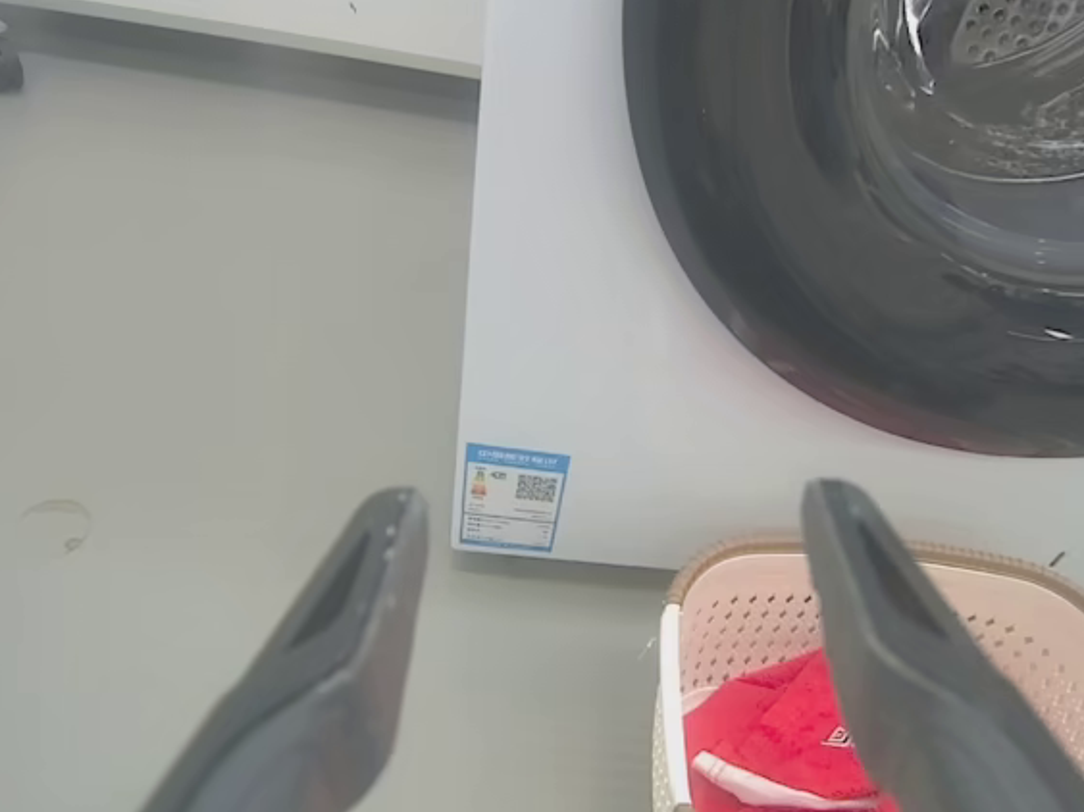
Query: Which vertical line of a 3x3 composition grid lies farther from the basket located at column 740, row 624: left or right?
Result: Left.
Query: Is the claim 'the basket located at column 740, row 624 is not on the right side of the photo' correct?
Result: No.
